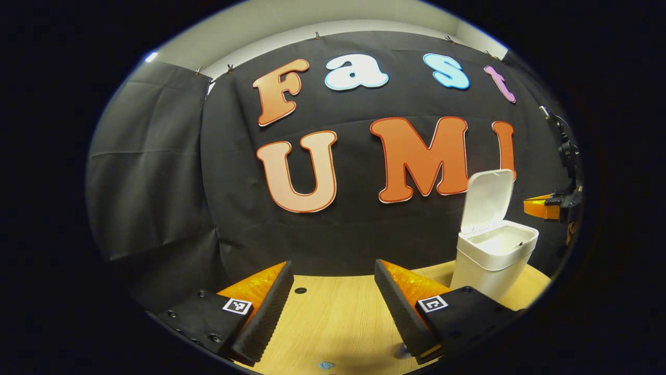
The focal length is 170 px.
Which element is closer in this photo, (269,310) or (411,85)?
(269,310)

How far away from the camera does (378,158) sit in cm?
53.4

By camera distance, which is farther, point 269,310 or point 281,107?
point 281,107

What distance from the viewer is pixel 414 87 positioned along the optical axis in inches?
18.18

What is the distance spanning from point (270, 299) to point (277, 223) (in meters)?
0.610

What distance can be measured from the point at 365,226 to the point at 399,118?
0.454 m

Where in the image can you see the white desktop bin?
[491,266]

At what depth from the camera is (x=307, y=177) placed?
599 mm

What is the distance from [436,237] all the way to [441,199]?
0.566 feet

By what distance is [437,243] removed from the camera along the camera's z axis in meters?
0.534

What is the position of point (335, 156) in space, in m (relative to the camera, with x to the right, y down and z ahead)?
(0.009, -0.135, 0.564)

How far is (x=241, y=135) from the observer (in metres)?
0.625

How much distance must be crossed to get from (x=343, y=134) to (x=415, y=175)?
295 mm

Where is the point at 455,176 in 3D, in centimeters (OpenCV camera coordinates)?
(43.5, -5.7, 47.2)

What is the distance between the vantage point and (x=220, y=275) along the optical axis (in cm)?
55.8

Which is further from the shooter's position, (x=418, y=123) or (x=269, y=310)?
(x=418, y=123)

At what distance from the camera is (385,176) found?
0.540 meters

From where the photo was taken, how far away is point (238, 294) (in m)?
0.073
